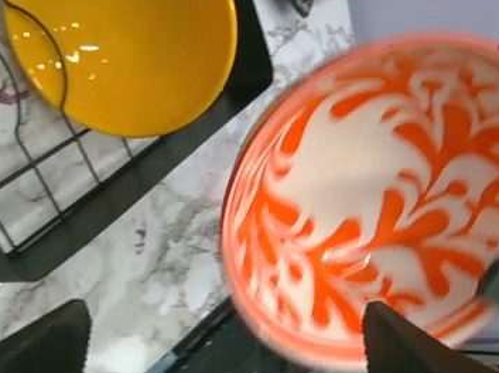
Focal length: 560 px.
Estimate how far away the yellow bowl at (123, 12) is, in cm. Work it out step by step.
True size ≈ 12.7 cm
Edges: (4, 17), (236, 17)
Size in pixels = 236 − 4 = 232 px
Depth = focal length × true size / size in pixels = 560 × 12.7 / 232 = 30.7 cm
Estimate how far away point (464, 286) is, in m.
0.193
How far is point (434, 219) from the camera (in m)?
0.197
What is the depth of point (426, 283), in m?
0.200
